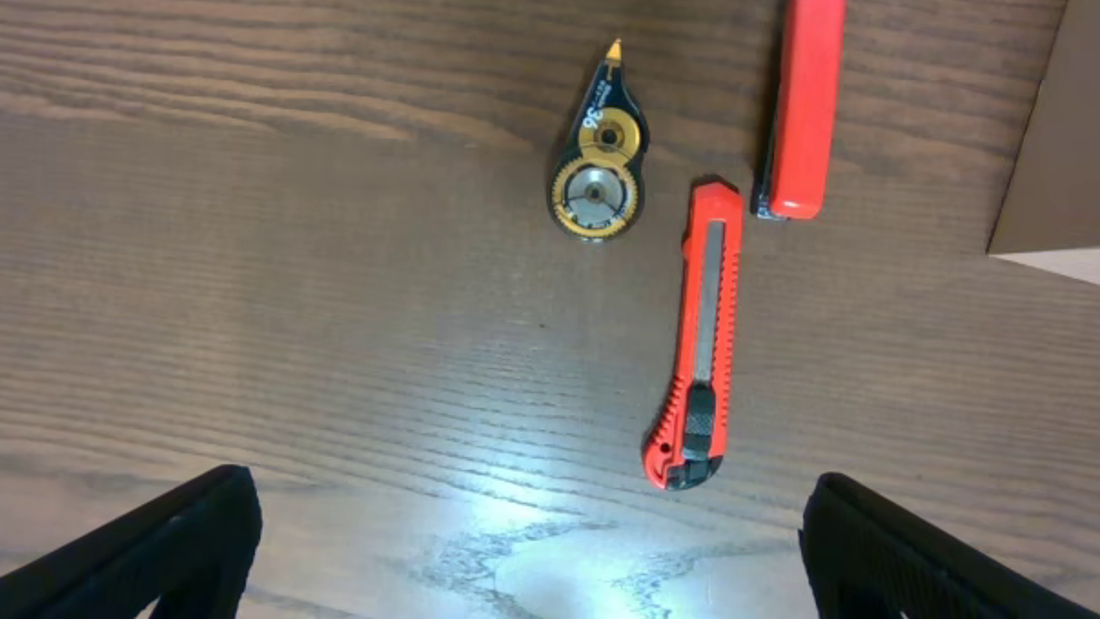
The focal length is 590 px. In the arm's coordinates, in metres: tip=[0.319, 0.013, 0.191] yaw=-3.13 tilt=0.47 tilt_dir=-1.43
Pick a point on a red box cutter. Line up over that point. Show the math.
Red box cutter: at (687, 439)
Where the gripper would land: (551, 363)
Offset right in the image: about 0.066 m
Offset up in the image: about -0.034 m
Image right, in the arm's axes = (cos(yaw), sin(yaw)) = (cos(-3.13), sin(-3.13)) = (-1.000, -0.012)
Image up, in the arm's axes = (-sin(yaw), cos(yaw)) = (0.012, -1.000)
Move = offset right * image right + offset up * image up = 0.066 * (-1.000, -0.012) + (-0.034) * (0.012, -1.000) = (-0.066, 0.033) m
Target = tip + move = (0.319, 0.013) + (-0.066, 0.033) = (0.253, 0.046) m
Length of the move = sqrt((-0.066)^2 + 0.033^2) = 0.074 m
Lined up before moving (within 0.02 m)? 0.074 >= 0.02, so no
